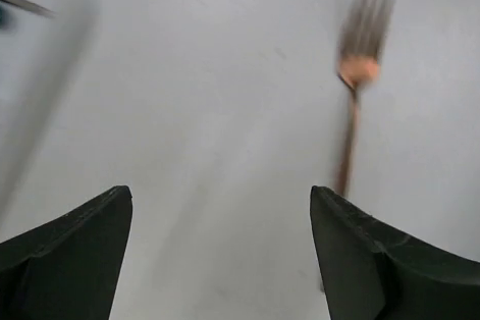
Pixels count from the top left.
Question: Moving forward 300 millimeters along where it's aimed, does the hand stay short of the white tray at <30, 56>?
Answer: No.

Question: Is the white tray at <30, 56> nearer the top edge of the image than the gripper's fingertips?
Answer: Yes.

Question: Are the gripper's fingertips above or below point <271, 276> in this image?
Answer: Above.

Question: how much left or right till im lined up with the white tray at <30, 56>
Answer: 132 millimeters to the left.

